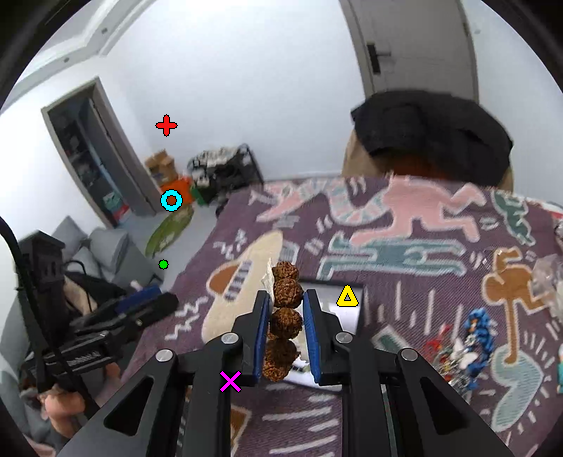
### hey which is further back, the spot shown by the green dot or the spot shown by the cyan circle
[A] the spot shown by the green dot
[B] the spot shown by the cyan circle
B

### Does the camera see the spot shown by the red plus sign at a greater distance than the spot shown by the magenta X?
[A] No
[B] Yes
B

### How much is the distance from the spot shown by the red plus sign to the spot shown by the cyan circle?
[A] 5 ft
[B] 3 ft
B

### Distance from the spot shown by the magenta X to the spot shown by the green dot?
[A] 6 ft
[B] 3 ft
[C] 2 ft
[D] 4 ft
A

